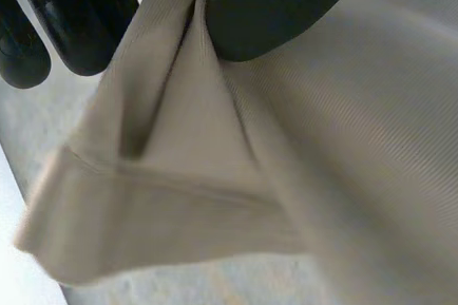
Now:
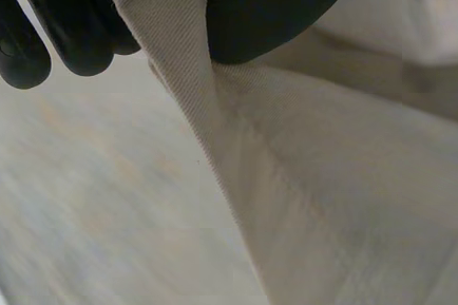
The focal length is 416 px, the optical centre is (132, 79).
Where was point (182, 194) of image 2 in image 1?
out of view
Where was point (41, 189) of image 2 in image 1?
out of view
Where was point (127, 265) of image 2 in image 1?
out of view
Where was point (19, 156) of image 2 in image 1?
out of view
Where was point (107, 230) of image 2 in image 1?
out of view
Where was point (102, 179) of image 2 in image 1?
out of view
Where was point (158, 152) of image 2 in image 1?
out of view
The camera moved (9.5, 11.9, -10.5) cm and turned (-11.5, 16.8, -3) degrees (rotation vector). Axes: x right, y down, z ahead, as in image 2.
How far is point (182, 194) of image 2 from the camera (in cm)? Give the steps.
Match in image 1: out of view, so can't triangulate
Depth by eye: about 60.2 cm
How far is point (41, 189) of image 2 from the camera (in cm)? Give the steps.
Match in image 1: out of view, so can't triangulate
Depth by eye: about 65.9 cm
